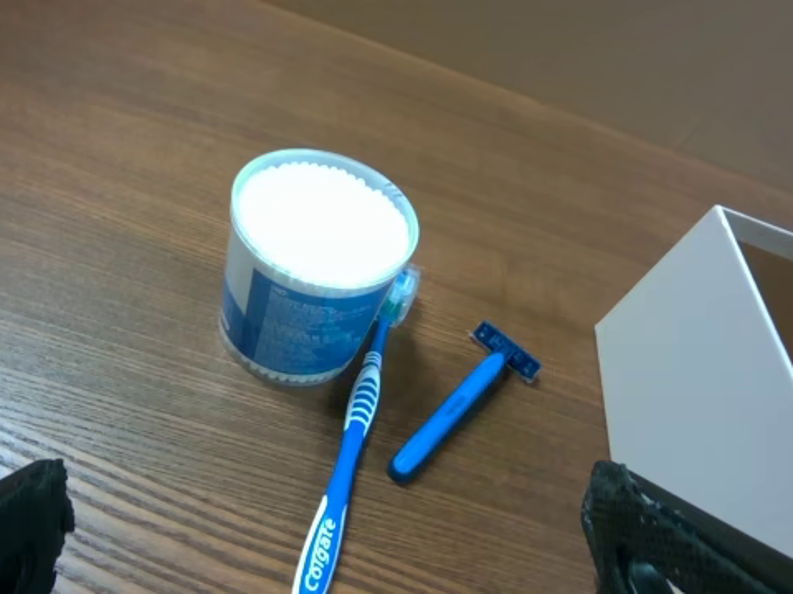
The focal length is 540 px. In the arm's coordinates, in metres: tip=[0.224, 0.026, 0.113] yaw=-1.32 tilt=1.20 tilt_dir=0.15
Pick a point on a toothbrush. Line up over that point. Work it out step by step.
Toothbrush: pixel (319, 555)
Going straight down, the gripper lands: below the image
Gap right in the image ≈ 0.029 m
Gap up in the image ≈ 0.028 m
Image right, in the arm's axes = (cos(yaw), sin(yaw)) = (cos(-1.32), sin(-1.32)) = (0.248, -0.969)
Image up, in the arm's axes = (-sin(yaw), cos(yaw)) = (0.969, 0.248)
Move = gap right · image right + gap up · image up = 0.029 · (0.248, -0.969) + 0.028 · (0.969, 0.248) = (0.034, -0.021) m
Goal = tip + move = (0.224, 0.026) + (0.034, -0.021) = (0.258, 0.005) m
Length of the move = √(0.034² + (-0.021)²) = 0.040 m
Lined up before moving (within 0.02 m)? 0.040 ≥ 0.02, so no
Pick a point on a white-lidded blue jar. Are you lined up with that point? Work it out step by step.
White-lidded blue jar: pixel (293, 324)
Going straight down, the gripper lands: below the image
Gap right in the image ≈ 0.005 m
Gap up in the image ≈ 0.105 m
Image right, in the arm's axes = (cos(yaw), sin(yaw)) = (cos(-1.32), sin(-1.32)) = (0.248, -0.969)
Image up, in the arm's axes = (-sin(yaw), cos(yaw)) = (0.969, 0.248)
Move = gap right · image right + gap up · image up = 0.005 · (0.248, -0.969) + 0.105 · (0.969, 0.248) = (0.103, 0.021) m
Goal = tip + move = (0.224, 0.026) + (0.103, 0.021) = (0.327, 0.047) m
Length of the move = √(0.103² + 0.021²) = 0.105 m
Lined up (within 0.02 m)? 0.105 ≥ 0.02, so no
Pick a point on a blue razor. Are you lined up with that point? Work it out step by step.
Blue razor: pixel (506, 357)
Going straight down, the gripper lands: below the image
Gap right in the image ≈ 0.132 m
Gap up in the image ≈ 0.137 m
Image right, in the arm's axes = (cos(yaw), sin(yaw)) = (cos(-1.32), sin(-1.32)) = (0.248, -0.969)
Image up, in the arm's axes = (-sin(yaw), cos(yaw)) = (0.969, 0.248)
Move = gap right · image right + gap up · image up = 0.132 · (0.248, -0.969) + 0.137 · (0.969, 0.248) = (0.165, -0.094) m
Goal = tip + move = (0.224, 0.026) + (0.165, -0.094) = (0.389, -0.068) m
Length of the move = √(0.165² + (-0.094)²) = 0.190 m
Lined up (within 0.02 m)? 0.190 ≥ 0.02, so no
